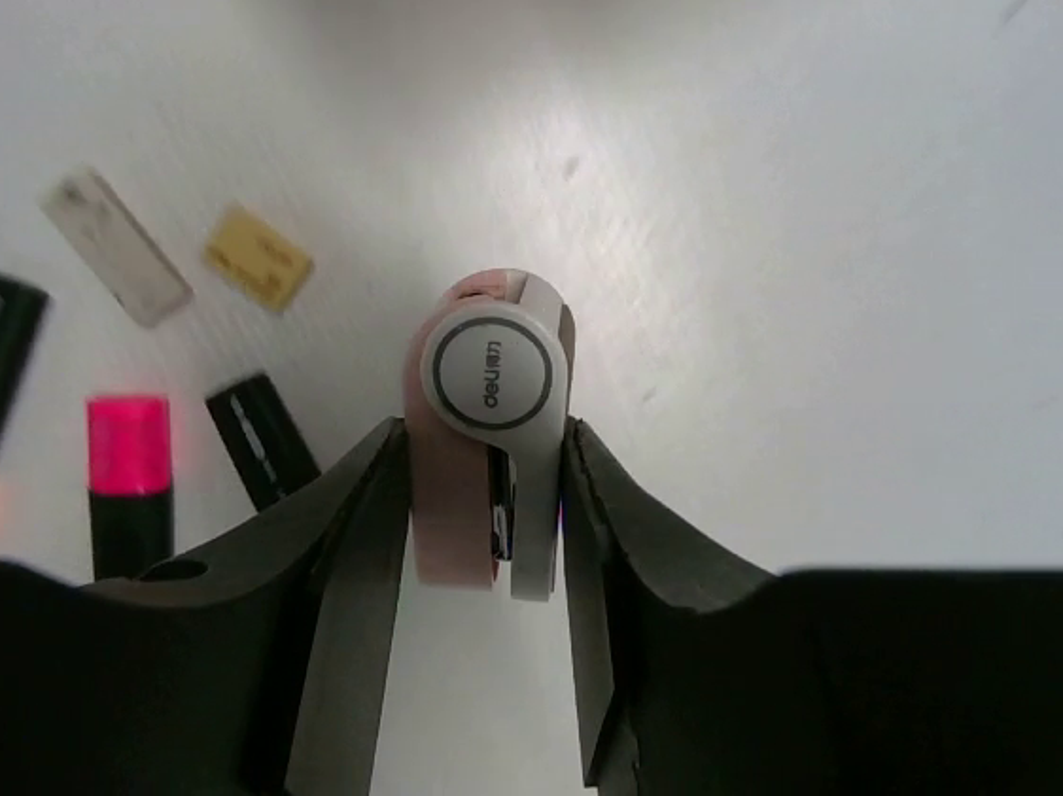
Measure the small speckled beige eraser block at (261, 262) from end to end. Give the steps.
Physical size ~ 3.4 cm
Opposite edges: (216, 230), (298, 288)
Apparent size = sqrt((298 - 216)**2 + (288 - 230)**2) = 100 px
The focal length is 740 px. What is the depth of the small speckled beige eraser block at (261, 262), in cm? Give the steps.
Distance from the camera = focal length * physical size / apparent size = 740 * 3.4 / 100 = 25.2 cm
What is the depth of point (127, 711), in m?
0.045
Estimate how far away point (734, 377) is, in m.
0.284
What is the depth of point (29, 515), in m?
0.271
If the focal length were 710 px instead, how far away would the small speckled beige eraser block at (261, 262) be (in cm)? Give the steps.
Distance from the camera = focal length * physical size / apparent size = 710 * 3.4 / 100 = 24.1 cm
